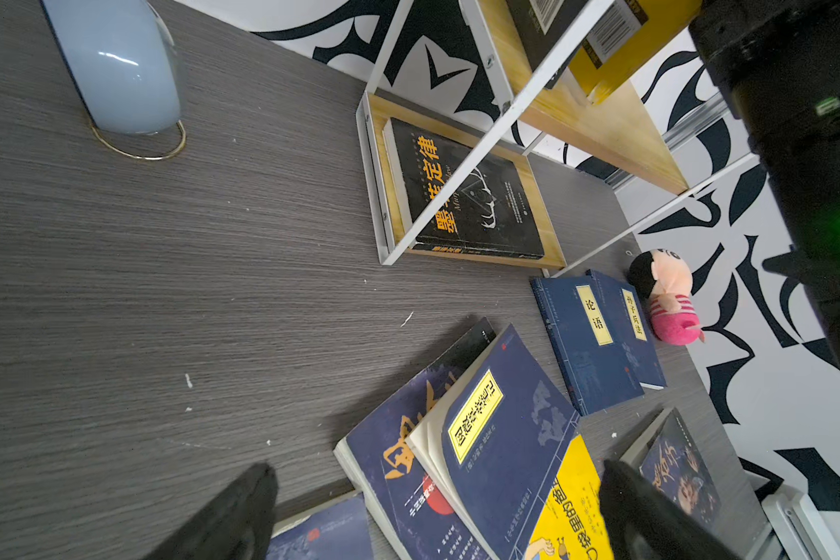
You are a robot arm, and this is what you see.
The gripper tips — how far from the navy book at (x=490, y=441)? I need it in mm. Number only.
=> 238
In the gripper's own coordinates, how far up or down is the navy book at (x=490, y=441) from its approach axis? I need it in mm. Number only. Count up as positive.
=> -169
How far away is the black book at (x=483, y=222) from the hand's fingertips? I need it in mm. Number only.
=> 342
